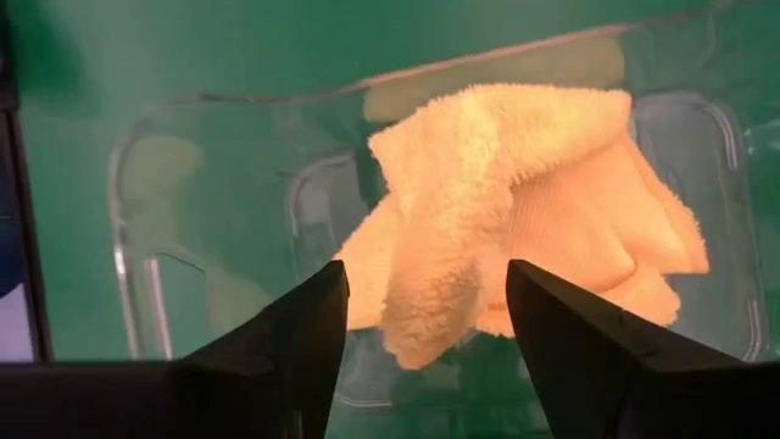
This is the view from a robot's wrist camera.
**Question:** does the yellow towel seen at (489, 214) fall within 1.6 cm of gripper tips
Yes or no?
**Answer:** no

